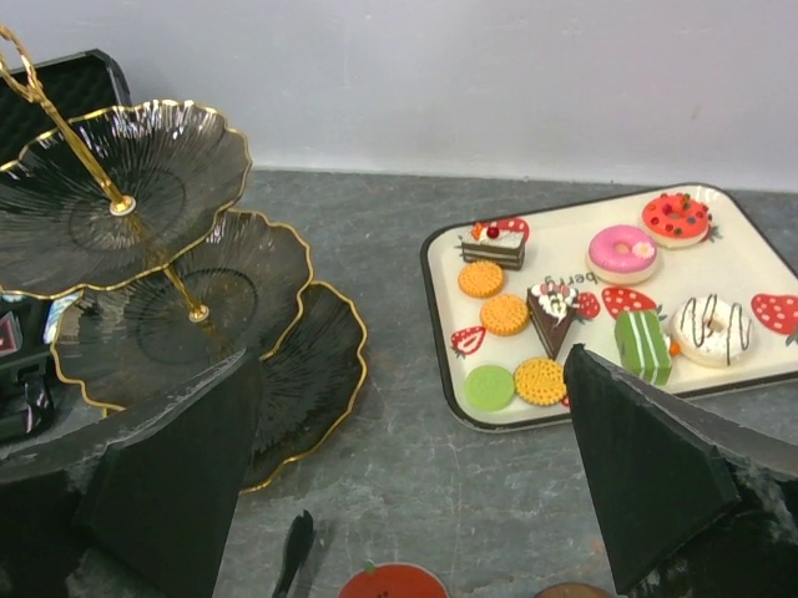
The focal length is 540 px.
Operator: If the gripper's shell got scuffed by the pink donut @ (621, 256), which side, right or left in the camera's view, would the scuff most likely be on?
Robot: right
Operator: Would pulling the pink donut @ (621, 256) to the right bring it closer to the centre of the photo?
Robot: no
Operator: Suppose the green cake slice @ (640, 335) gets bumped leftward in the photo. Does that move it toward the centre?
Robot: yes
